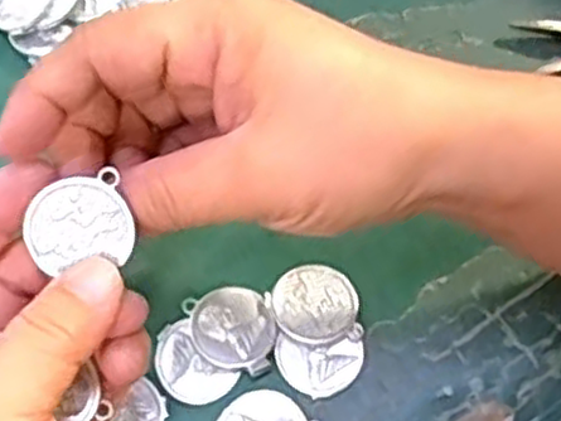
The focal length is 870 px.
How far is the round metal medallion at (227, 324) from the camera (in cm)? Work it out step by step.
Edges: (189, 328), (276, 328)
True span ≈ 3.0 cm
Apparent span = 276 − 189 = 87 px
Distance from the camera = focal length × true span ÷ apparent span = 870 × 3.0 ÷ 87 = 30.0 cm
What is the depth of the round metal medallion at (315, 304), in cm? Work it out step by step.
Edges: (270, 304), (360, 304)
True span ≈ 3.1 cm
Apparent span = 360 − 270 = 90 px
Distance from the camera = focal length × true span ÷ apparent span = 870 × 3.1 ÷ 90 = 30.0 cm
